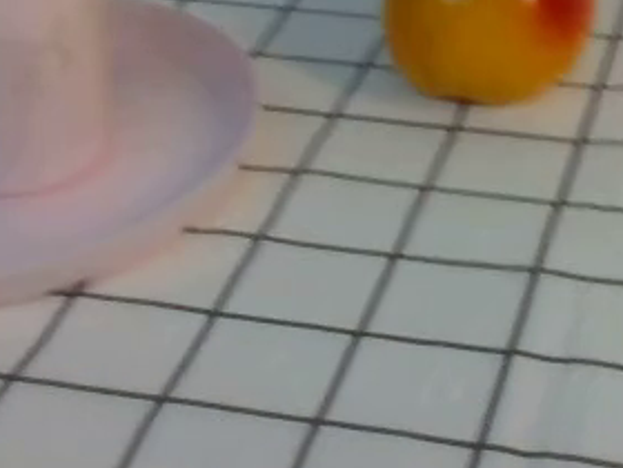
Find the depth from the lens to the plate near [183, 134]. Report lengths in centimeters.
around 49.7 centimeters
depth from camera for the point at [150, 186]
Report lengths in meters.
around 0.477 meters
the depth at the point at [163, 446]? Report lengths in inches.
around 15.1 inches
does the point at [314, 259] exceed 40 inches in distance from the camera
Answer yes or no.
no
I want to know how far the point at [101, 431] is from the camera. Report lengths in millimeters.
around 392 millimeters
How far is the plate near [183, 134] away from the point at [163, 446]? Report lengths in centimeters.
around 14.8 centimeters
